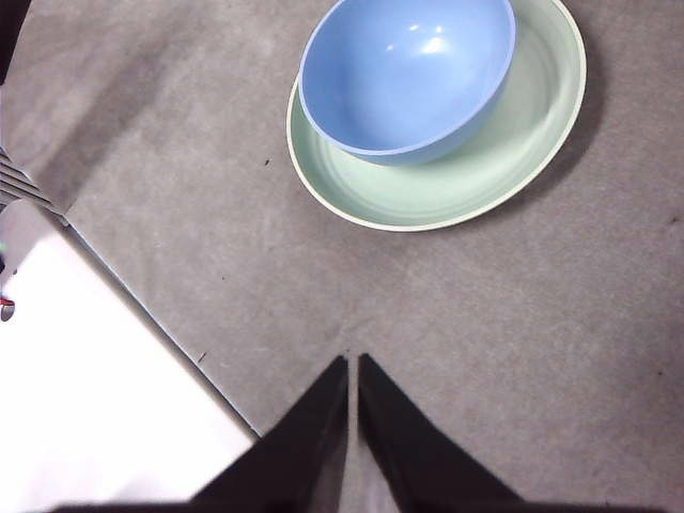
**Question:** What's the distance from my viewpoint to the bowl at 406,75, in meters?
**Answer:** 0.351

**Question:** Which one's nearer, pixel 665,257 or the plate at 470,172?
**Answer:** pixel 665,257

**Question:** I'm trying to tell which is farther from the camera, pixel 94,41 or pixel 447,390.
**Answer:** pixel 94,41

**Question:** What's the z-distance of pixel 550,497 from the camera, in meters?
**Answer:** 0.250

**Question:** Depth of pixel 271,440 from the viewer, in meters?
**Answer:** 0.082

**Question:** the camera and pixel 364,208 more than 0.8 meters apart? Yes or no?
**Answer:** no

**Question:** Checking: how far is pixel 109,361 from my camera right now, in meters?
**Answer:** 0.382

